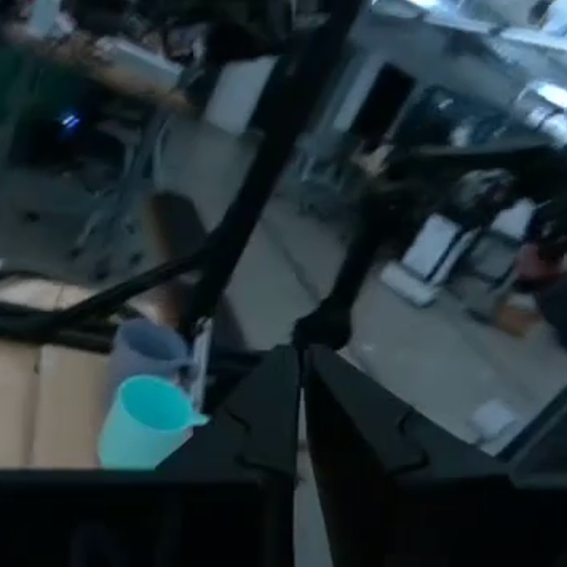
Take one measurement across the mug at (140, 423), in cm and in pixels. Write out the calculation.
Actual size ≈ 11.6 cm
Opposite edges: (99, 460), (179, 389)
Apparent size = √((179 - 99)² + (460 - 389)²) = 107 px
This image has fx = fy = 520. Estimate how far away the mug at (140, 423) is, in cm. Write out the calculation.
Distance from the camera = focal length × actual size / apparent size = 520 × 11.6 / 107 = 56.4 cm
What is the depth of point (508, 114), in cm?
501.2
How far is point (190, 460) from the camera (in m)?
0.061
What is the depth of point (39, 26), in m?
2.375
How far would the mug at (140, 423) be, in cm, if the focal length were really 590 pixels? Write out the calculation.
Distance from the camera = focal length × actual size / apparent size = 590 × 11.6 / 107 = 64.0 cm
